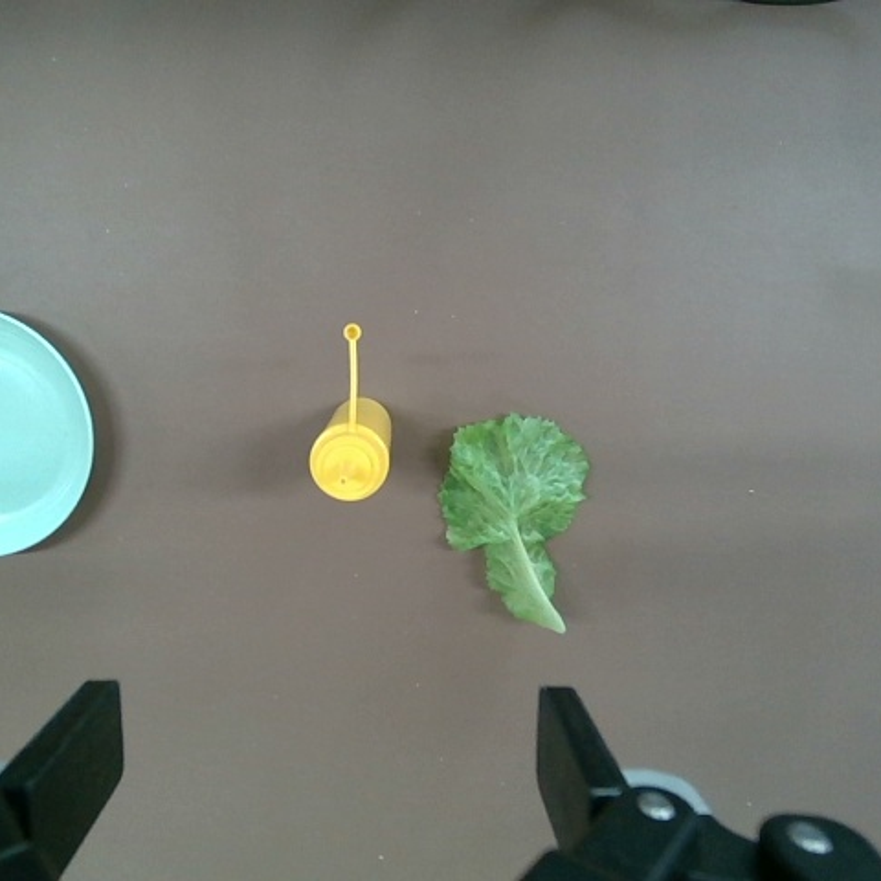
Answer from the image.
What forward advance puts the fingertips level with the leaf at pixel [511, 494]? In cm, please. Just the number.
38.4
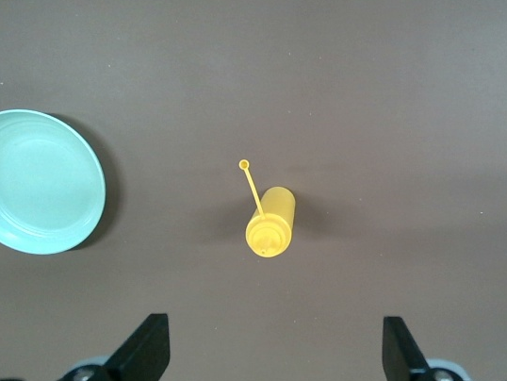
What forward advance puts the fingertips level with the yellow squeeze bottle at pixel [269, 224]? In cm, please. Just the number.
20.4
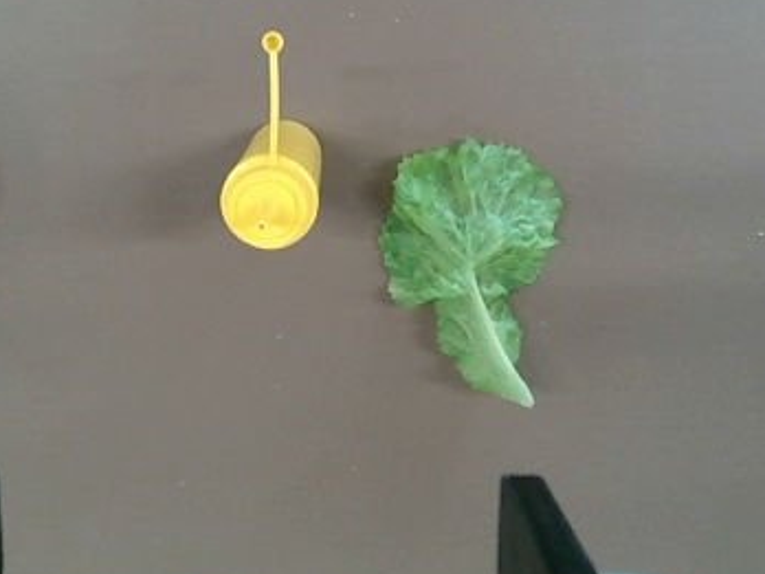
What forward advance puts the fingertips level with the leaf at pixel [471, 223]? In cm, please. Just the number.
37.6
